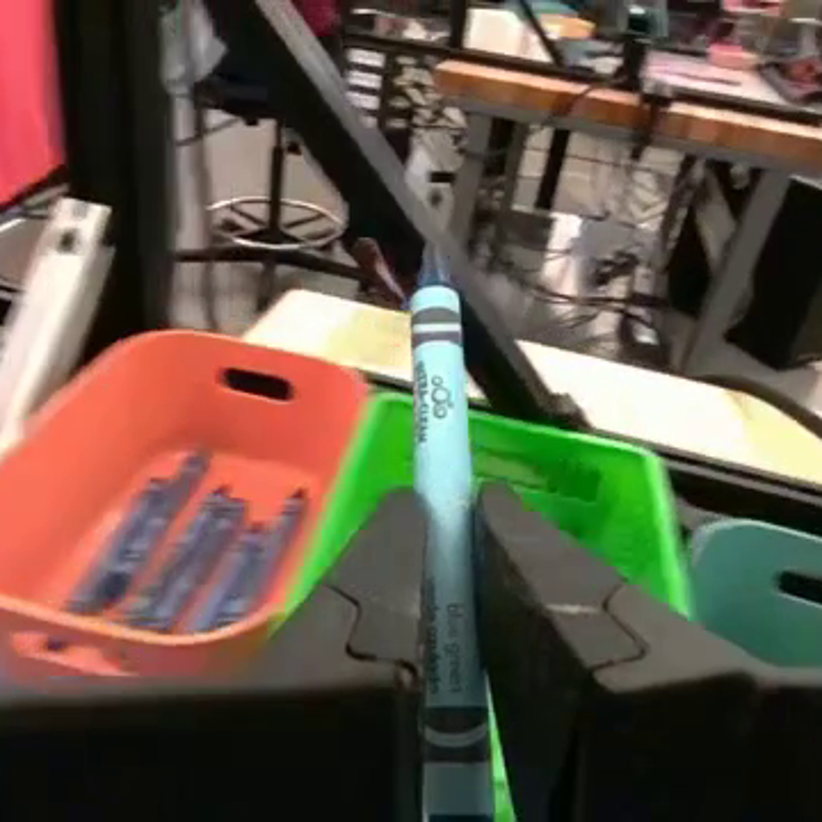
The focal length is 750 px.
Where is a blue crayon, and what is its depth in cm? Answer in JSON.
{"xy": [455, 706], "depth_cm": 9.0}
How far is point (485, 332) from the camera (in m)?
0.282
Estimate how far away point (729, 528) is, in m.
0.248
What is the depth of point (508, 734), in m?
0.085
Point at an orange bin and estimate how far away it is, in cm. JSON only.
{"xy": [181, 391], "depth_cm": 31.7}
